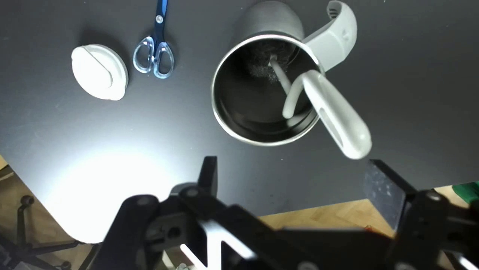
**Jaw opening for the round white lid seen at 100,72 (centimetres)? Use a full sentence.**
Edge to edge, the round white lid seen at 100,72 spans 8.9 centimetres.

